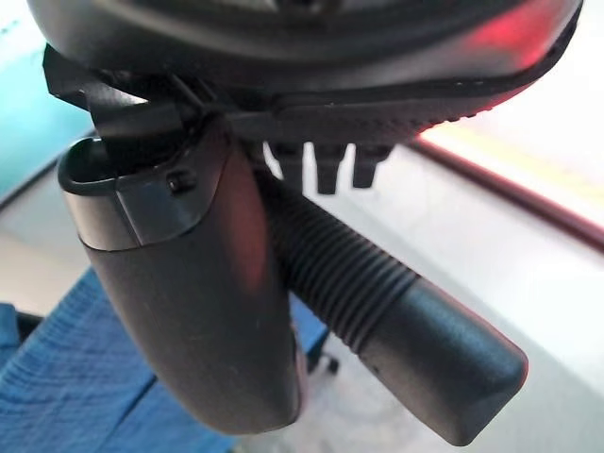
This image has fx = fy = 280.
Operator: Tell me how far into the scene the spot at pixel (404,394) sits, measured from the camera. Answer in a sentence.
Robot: In this image, the depth of the spot at pixel (404,394) is roughly 7.2 cm.
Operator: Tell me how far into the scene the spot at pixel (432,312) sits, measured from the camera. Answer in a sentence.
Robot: In this image, the depth of the spot at pixel (432,312) is roughly 6.9 cm.
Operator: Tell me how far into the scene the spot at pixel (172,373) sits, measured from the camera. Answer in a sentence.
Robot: In this image, the depth of the spot at pixel (172,373) is roughly 7.4 cm.
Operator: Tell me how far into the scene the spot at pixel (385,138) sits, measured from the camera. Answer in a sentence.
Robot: In this image, the depth of the spot at pixel (385,138) is roughly 6.4 cm.
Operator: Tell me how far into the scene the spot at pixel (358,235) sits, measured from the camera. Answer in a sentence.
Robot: In this image, the depth of the spot at pixel (358,235) is roughly 8.5 cm.
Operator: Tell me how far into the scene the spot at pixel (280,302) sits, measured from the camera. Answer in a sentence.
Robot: In this image, the depth of the spot at pixel (280,302) is roughly 8.0 cm.
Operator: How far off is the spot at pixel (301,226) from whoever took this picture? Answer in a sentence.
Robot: The spot at pixel (301,226) appears at a camera distance of 8.5 cm.
